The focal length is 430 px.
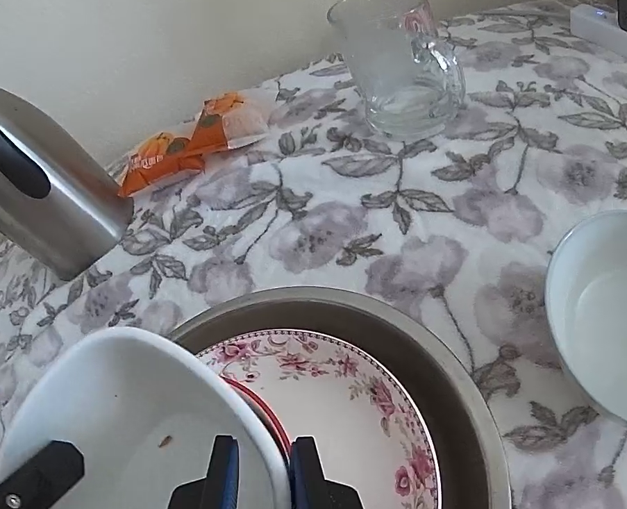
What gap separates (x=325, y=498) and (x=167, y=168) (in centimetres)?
40.0

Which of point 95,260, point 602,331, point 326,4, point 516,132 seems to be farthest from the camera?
point 326,4

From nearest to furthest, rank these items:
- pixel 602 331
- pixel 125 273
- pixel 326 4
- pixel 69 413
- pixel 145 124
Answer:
pixel 69 413, pixel 602 331, pixel 125 273, pixel 326 4, pixel 145 124

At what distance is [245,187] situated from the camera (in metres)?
0.375

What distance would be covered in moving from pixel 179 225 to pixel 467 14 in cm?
44.7

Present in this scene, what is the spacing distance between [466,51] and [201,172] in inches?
12.40

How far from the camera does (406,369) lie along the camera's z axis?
0.585 ft

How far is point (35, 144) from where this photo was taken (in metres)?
0.333

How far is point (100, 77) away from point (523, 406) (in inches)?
22.81

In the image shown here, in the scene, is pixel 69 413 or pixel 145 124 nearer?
pixel 69 413

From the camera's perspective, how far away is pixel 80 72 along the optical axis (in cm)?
47.3

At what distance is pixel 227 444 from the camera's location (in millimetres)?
99

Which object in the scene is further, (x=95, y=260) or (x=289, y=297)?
(x=95, y=260)

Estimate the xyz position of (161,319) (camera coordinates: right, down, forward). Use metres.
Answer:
(-0.123, 0.051, 0.329)

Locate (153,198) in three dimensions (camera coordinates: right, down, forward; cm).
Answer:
(-17.2, -6.6, 44.5)

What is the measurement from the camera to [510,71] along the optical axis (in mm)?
365

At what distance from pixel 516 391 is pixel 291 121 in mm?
331

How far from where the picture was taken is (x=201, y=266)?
34.7cm

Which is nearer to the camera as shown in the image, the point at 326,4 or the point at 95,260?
the point at 95,260

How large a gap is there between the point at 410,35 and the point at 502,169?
0.383ft

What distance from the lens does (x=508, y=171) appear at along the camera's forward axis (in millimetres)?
293

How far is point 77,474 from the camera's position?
12.1cm

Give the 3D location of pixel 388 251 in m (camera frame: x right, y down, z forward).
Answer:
(0.051, -0.003, 0.289)
